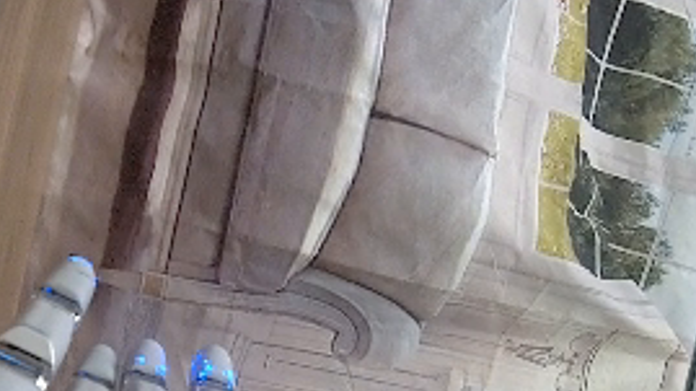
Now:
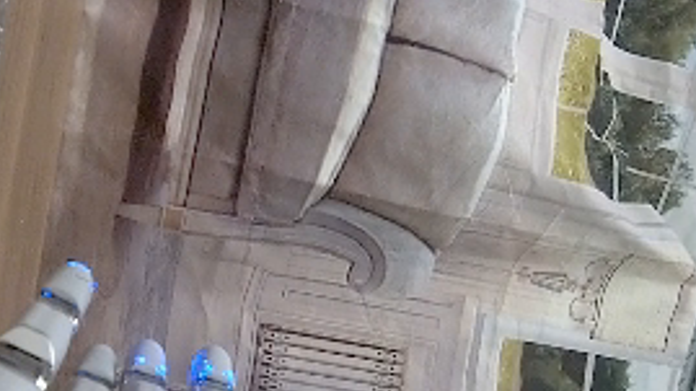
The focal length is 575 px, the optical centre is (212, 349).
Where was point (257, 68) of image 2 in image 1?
[241, 138]
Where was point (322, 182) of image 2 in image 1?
[306, 251]
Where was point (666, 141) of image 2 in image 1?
[645, 219]
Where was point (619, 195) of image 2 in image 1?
[602, 271]
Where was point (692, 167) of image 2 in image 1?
[671, 244]
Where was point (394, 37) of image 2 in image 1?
[378, 112]
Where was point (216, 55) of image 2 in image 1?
[200, 124]
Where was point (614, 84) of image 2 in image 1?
[593, 162]
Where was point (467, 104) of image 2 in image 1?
[450, 180]
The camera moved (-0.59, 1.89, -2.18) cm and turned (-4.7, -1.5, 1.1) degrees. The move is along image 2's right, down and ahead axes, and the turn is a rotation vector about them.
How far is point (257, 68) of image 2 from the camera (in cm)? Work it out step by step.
In image 1: (241, 138)
Lens distortion: small, but non-square pixels can throw off triangulation
Estimated depth ≈ 57.4 cm
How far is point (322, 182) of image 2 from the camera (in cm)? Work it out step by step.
In image 1: (306, 251)
Lens distortion: small, but non-square pixels can throw off triangulation
Estimated depth ≈ 59.8 cm
